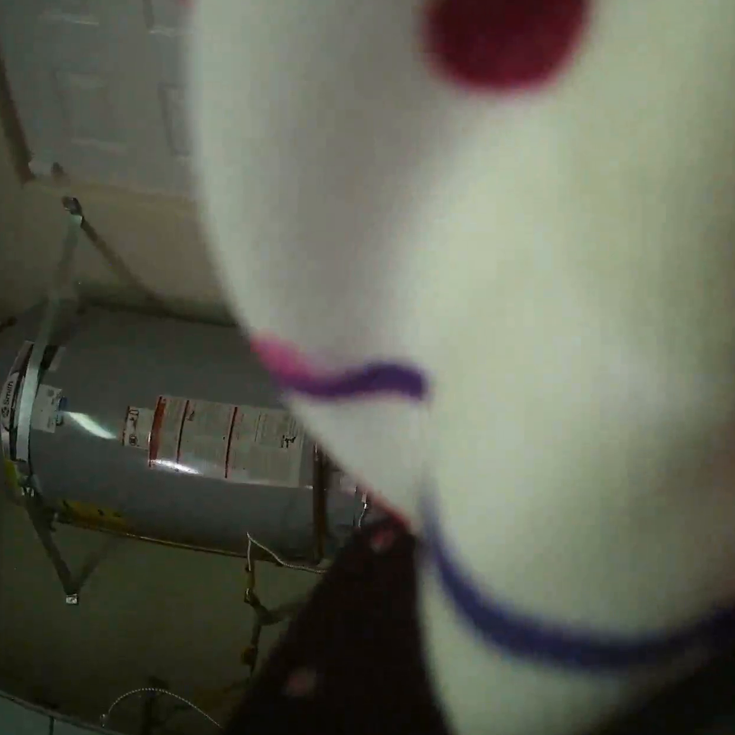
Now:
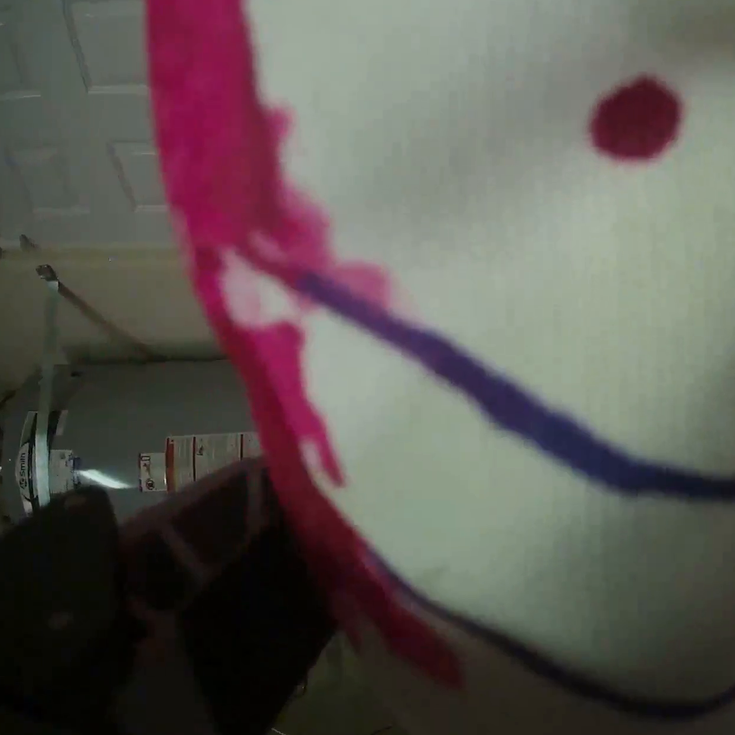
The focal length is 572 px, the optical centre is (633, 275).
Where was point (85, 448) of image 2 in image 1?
[75, 390]
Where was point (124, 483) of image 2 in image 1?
[107, 433]
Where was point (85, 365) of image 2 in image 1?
[92, 305]
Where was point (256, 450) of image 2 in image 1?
[249, 426]
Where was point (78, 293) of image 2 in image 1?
[99, 232]
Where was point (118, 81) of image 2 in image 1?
[181, 24]
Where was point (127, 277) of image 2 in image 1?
[152, 225]
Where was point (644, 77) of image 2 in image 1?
moved
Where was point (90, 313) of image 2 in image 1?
[108, 254]
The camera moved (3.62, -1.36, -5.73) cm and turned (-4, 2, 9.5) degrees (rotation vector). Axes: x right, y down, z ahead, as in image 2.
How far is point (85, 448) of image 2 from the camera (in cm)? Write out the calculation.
Match in image 1: (75, 390)
Lens distortion: too large to triangulate
Estimated depth ≈ 124.1 cm
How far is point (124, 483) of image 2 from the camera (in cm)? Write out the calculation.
Match in image 1: (107, 433)
Lens distortion: too large to triangulate
Estimated depth ≈ 125.4 cm
